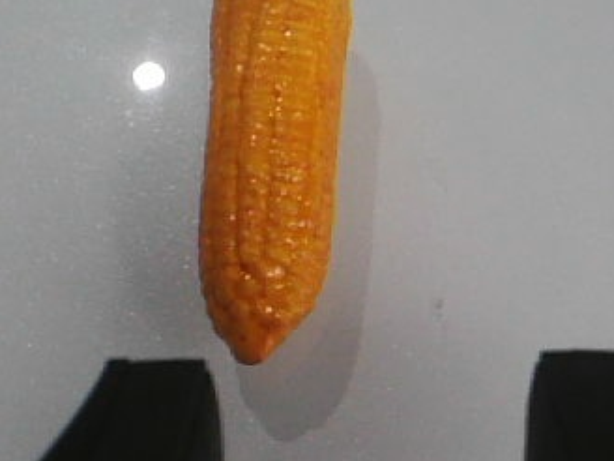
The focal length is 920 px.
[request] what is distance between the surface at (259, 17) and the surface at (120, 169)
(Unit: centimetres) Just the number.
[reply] 7.2
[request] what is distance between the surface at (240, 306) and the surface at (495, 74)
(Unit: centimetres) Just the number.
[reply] 12.6
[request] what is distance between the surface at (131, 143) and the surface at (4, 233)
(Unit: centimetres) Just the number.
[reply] 4.9
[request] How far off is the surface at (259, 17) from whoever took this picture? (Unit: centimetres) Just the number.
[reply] 27.6
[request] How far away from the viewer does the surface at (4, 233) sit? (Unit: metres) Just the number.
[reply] 0.301
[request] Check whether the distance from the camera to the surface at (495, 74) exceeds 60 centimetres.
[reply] No.
